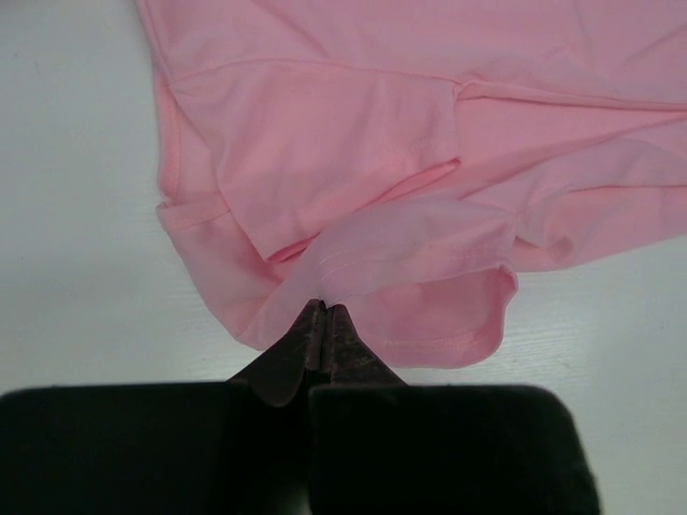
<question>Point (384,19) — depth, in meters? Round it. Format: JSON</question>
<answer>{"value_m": 0.26}</answer>
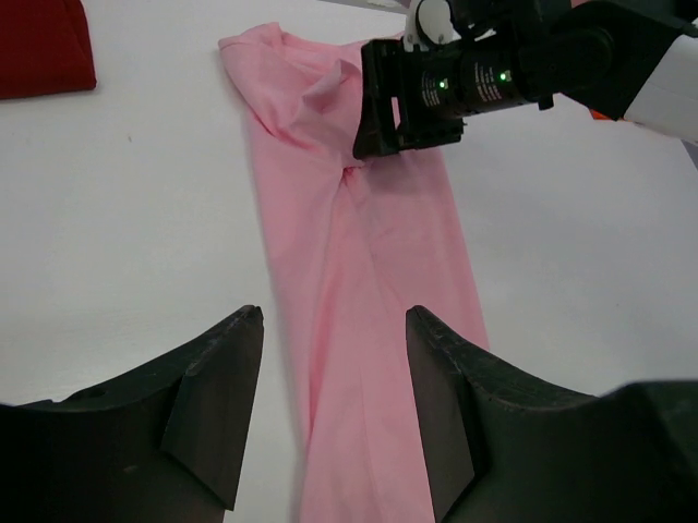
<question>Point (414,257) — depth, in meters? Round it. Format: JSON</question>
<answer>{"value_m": 0.45}</answer>
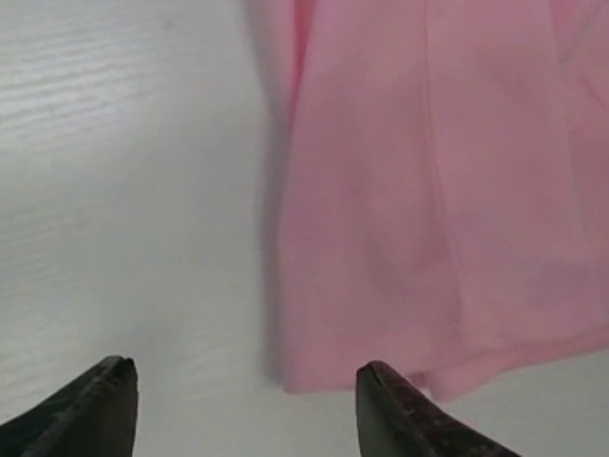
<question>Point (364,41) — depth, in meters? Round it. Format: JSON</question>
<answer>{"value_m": 0.26}</answer>
